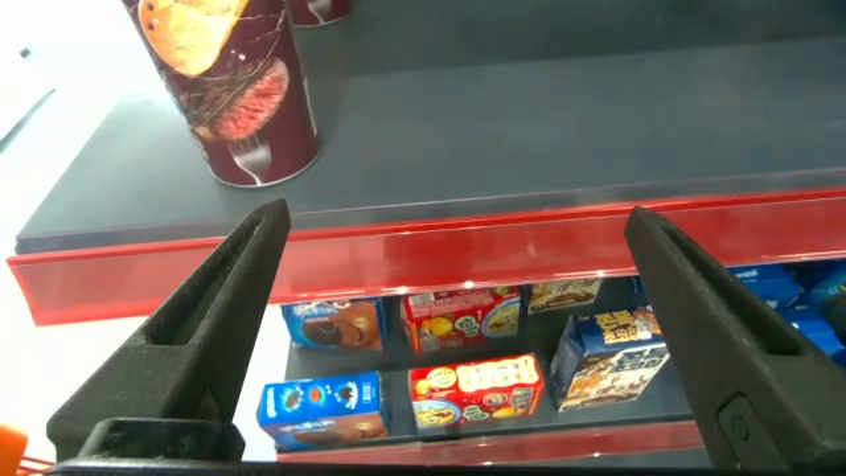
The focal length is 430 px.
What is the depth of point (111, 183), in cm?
24.1
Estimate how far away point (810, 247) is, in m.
0.227
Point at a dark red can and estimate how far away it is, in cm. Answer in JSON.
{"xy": [233, 86], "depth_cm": 19.3}
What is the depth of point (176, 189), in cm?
23.4
